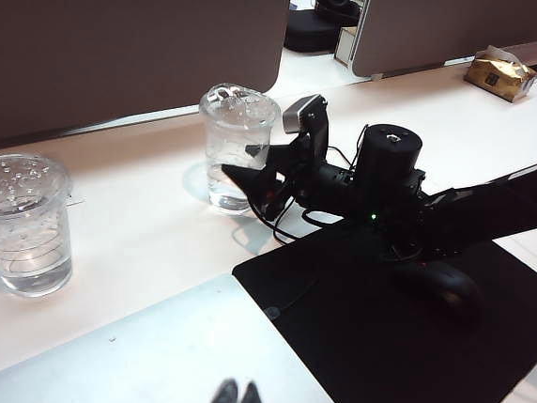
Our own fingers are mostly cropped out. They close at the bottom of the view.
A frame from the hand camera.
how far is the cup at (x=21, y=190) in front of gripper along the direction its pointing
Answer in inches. Around 11.0 inches forward.
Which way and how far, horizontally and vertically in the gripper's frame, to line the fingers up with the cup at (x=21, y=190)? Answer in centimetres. You'd move 22.4 centimetres left and 7.6 centimetres down.
